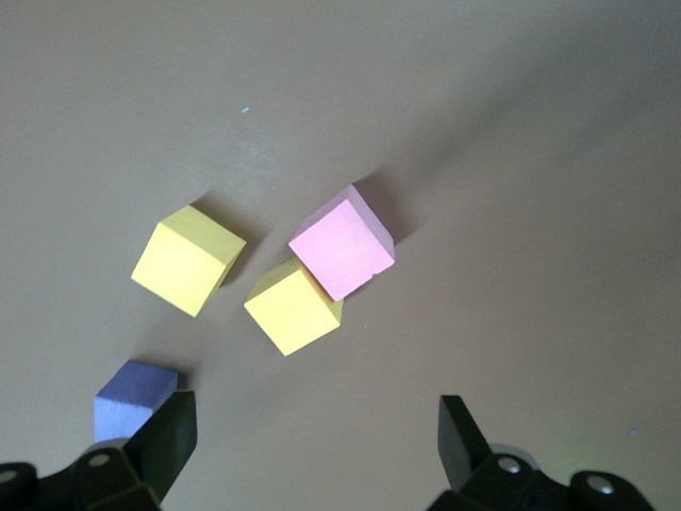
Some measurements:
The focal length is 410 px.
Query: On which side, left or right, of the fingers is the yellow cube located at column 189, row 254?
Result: left
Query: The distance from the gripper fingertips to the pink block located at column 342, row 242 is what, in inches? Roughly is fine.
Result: 7
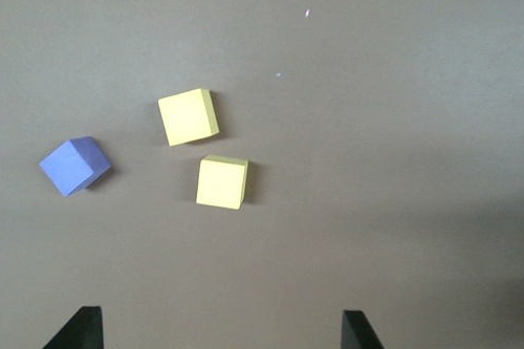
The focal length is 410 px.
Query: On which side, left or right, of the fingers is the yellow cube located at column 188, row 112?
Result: left
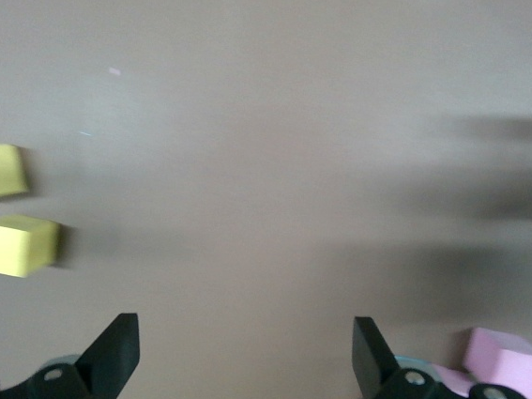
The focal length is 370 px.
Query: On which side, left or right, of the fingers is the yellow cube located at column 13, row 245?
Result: left
